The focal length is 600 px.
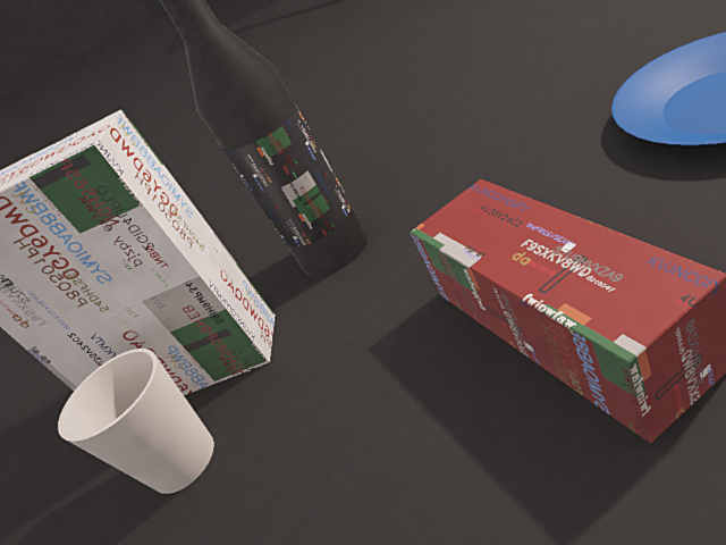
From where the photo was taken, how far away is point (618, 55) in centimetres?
65.9

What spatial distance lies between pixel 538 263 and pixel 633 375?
0.10m

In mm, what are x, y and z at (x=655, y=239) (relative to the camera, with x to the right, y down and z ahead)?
(213, -24, 428)

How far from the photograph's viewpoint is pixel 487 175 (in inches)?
23.32

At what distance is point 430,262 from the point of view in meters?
0.45

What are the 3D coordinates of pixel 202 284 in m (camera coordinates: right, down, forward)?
(-0.124, 0.009, 0.467)

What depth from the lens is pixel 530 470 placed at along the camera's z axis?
338mm

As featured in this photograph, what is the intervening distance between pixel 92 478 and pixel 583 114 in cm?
56.9

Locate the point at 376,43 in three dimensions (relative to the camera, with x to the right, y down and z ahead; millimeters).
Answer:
(24, -419, 1094)

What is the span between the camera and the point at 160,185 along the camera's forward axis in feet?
1.50

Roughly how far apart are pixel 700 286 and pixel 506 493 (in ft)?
0.50

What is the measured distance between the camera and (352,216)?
57.8cm

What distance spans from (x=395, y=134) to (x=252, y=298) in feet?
1.08

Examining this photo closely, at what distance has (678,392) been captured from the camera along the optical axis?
1.023 feet

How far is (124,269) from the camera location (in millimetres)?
456

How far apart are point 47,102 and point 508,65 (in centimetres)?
226.6

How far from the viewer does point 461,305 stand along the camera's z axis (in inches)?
17.94

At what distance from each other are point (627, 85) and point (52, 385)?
26.38 inches
